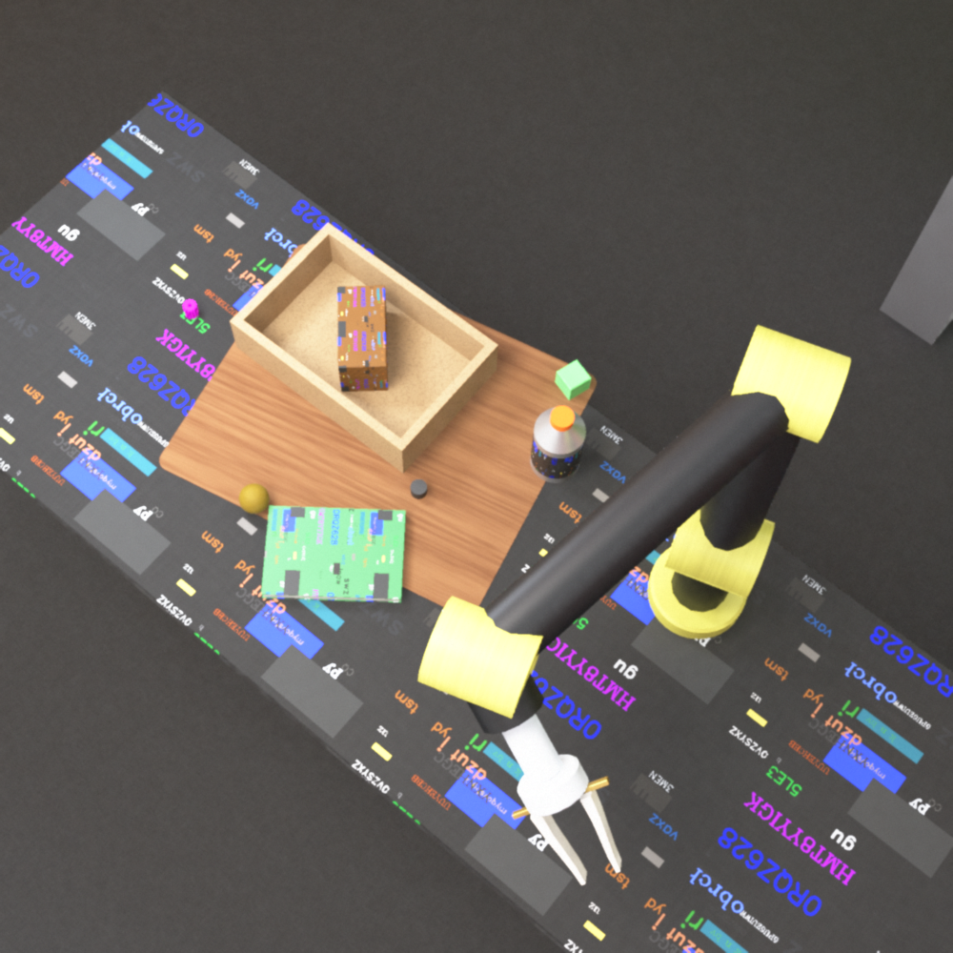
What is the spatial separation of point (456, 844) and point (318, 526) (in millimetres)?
444

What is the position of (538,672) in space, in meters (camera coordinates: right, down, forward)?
(0.079, 0.249, 1.891)

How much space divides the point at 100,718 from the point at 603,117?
1658mm

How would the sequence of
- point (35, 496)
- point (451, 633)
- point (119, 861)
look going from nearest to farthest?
point (451, 633) < point (35, 496) < point (119, 861)

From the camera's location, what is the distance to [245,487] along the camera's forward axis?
1.944 metres

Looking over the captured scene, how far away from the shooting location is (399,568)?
1.924 meters

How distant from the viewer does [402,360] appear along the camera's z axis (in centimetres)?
205.6

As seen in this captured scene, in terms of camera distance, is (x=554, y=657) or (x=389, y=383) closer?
(x=554, y=657)

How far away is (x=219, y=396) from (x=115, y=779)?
3.189ft

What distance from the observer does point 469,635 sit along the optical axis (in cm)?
149.2

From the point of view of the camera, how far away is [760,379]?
154.1 cm

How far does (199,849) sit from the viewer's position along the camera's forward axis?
2.639m

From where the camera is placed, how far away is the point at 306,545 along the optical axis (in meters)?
1.933

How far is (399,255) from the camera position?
10.246 ft

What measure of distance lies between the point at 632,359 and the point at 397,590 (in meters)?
1.262

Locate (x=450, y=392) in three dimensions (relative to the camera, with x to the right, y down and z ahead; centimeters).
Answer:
(-3.4, -11.1, 195.8)

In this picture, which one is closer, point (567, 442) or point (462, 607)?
point (462, 607)
